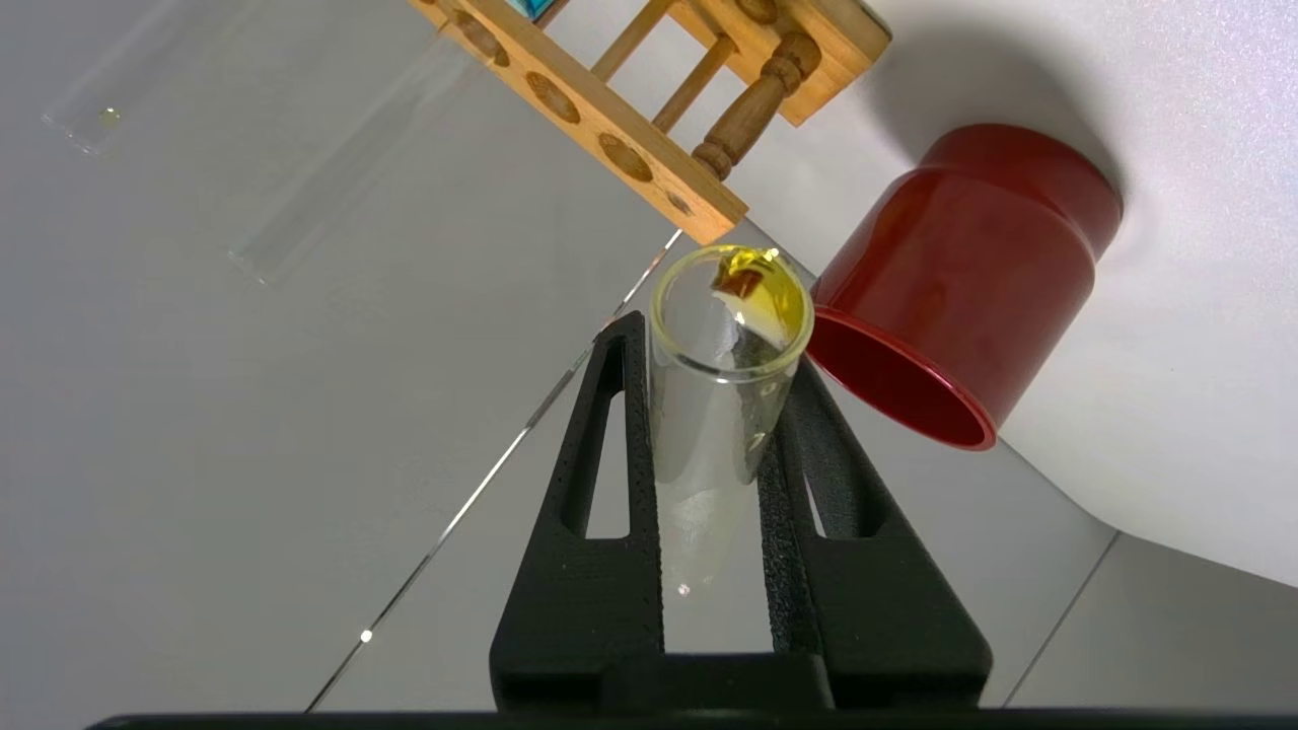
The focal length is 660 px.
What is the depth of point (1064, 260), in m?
0.20
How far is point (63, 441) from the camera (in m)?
0.39
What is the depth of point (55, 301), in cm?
38.2
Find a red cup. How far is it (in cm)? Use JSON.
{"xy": [953, 287], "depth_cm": 20.1}
